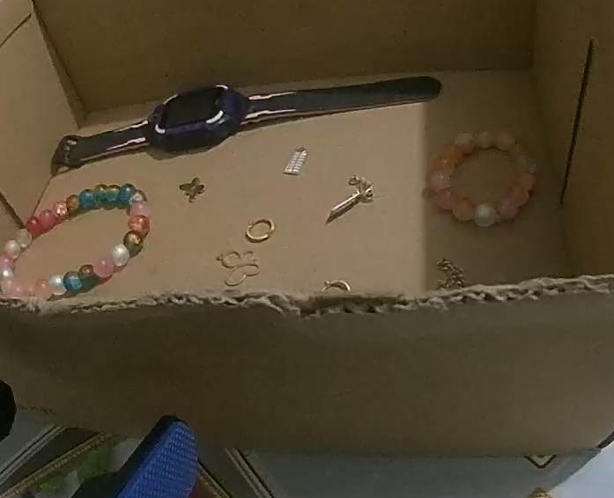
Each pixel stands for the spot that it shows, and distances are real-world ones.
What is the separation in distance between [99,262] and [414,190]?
0.506 feet

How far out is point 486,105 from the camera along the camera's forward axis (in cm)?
26.7

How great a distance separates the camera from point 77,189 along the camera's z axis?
0.303m

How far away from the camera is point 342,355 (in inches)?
4.10

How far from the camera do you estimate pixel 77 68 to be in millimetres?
321

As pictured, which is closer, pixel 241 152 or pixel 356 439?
pixel 356 439

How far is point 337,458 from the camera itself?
18.1 cm

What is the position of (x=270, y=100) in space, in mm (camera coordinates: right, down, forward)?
(-23, -83, 298)

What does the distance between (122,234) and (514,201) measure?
7.55 inches

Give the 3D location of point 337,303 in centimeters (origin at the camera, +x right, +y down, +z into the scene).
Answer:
(0.5, 0.9, 8.9)

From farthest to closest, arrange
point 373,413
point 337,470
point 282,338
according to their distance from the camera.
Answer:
point 337,470 > point 373,413 > point 282,338

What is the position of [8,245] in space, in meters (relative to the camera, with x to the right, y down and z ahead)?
(-0.172, -0.004, 0.276)

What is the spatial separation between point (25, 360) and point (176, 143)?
178 mm

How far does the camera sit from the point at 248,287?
23.3 centimetres

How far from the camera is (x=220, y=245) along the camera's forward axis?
0.250 metres

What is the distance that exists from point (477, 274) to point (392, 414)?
0.094 meters

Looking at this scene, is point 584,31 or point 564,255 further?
point 564,255

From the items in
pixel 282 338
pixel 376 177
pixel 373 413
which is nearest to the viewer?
pixel 282 338

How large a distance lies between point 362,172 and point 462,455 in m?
0.141

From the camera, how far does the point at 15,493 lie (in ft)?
0.657

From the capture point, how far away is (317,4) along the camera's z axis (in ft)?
0.890

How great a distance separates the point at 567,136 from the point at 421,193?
71mm

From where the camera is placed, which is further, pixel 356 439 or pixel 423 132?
pixel 423 132
